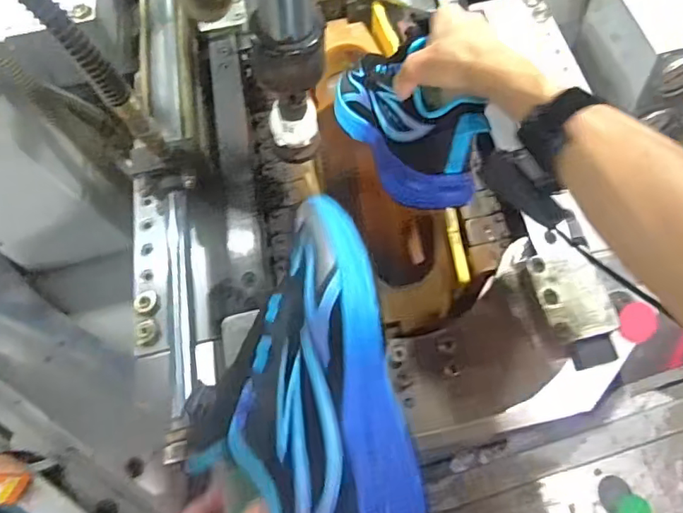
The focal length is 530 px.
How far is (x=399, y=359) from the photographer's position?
0.495m

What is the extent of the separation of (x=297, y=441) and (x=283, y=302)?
0.283 ft

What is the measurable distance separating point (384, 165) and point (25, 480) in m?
0.555

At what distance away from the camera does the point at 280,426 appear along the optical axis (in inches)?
13.29

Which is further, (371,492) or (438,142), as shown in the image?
(438,142)

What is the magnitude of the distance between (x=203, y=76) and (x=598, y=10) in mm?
509

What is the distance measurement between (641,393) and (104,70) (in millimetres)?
747

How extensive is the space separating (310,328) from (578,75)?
492 mm

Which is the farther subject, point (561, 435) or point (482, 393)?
point (561, 435)

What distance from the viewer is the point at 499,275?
520 mm

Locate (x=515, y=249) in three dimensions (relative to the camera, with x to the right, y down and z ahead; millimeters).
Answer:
(174, -10, 521)

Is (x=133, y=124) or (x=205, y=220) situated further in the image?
(x=205, y=220)

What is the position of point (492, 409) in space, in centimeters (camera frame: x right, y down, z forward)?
(13.7, 13.2, 49.3)

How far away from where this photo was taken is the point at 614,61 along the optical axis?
1.986ft

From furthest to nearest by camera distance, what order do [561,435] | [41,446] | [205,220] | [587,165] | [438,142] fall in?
[41,446] > [561,435] > [205,220] > [438,142] > [587,165]

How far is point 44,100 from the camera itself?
592 millimetres

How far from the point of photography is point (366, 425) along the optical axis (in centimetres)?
33.9

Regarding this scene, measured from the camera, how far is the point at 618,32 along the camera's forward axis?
0.621m

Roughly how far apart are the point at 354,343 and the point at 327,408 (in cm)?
4.3

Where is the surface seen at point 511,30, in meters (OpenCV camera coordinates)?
(0.233, -0.310, 0.669)

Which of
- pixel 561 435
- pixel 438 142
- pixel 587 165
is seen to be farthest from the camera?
pixel 561 435

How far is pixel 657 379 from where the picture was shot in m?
0.681

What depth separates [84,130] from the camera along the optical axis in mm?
635
